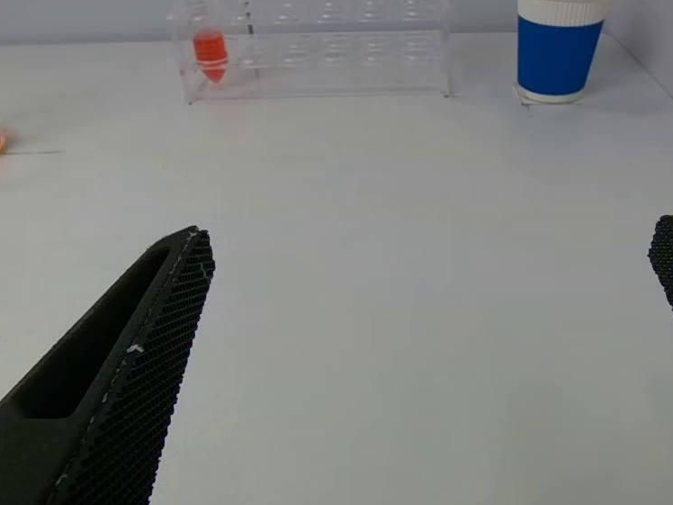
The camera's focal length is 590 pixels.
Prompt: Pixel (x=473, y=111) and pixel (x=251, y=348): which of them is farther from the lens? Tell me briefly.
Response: Pixel (x=473, y=111) sits farther back.

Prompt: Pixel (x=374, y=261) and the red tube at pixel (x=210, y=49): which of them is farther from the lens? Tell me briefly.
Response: The red tube at pixel (x=210, y=49) sits farther back.

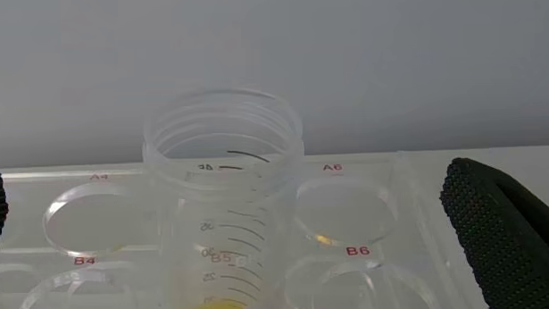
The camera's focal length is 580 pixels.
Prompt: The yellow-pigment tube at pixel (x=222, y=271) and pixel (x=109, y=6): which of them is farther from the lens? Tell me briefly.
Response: Pixel (x=109, y=6) sits farther back.

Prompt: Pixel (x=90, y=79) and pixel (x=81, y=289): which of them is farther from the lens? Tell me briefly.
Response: Pixel (x=90, y=79) sits farther back.

